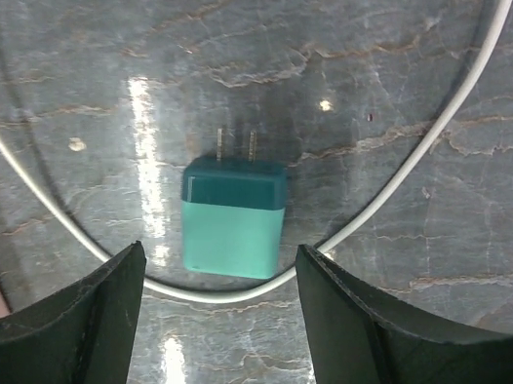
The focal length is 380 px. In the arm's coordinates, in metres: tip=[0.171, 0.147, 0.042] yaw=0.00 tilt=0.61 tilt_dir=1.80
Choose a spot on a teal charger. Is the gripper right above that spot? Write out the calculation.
Teal charger: pixel (232, 196)
Going straight down, the gripper lands at: (223, 246)
Error right in the image ≈ 0.004 m
Error up in the image ≈ 0.022 m
Image right, in the arm's axes = (cos(yaw), sin(yaw)) = (cos(0.00), sin(0.00)) = (1.000, 0.000)
Image up, in the arm's axes = (-sin(yaw), cos(yaw)) = (0.000, 1.000)
Move = error right · image right + error up · image up = 0.004 · (1.000, 0.000) + 0.022 · (0.000, 1.000) = (0.004, 0.022) m
Target = tip + move = (0.171, 0.147) + (0.004, 0.022) = (0.175, 0.169) m
Distance to move = √(0.004² + 0.022²) = 0.022 m
Lined up (within 0.02 m)? 0.022 ≥ 0.02, so no
